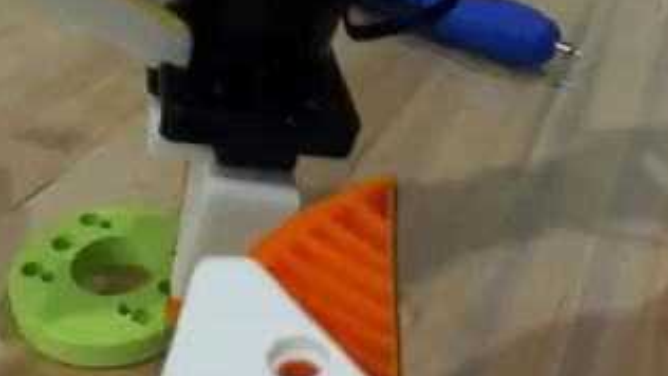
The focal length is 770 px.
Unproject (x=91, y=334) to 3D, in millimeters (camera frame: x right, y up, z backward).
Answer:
(-100, -61, -330)

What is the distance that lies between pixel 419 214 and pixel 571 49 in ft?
0.840

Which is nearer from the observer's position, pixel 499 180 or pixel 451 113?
pixel 499 180

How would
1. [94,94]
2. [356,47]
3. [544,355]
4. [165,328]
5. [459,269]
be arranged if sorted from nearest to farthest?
1. [165,328]
2. [544,355]
3. [459,269]
4. [94,94]
5. [356,47]

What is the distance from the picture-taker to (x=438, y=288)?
39.4 cm

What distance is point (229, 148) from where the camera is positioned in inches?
10.06

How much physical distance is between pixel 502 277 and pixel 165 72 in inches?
8.97

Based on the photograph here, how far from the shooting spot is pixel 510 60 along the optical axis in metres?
0.568

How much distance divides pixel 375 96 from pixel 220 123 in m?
0.296

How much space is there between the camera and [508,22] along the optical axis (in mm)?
556

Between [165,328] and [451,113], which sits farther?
[451,113]

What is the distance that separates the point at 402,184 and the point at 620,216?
0.133 m

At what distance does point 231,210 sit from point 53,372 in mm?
125

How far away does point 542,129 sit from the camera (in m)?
0.518

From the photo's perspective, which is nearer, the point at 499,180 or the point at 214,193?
the point at 214,193

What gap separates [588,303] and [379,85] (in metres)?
0.223

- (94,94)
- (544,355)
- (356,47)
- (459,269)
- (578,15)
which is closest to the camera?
(544,355)

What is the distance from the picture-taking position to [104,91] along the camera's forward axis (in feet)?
1.652

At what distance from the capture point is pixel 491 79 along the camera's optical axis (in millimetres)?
565

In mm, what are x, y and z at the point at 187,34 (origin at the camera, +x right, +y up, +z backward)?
(-45, 48, -244)

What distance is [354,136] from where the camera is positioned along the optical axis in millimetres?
259

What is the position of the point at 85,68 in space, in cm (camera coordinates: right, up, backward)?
(-16.4, 7.9, -52.4)

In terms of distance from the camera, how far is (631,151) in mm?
507
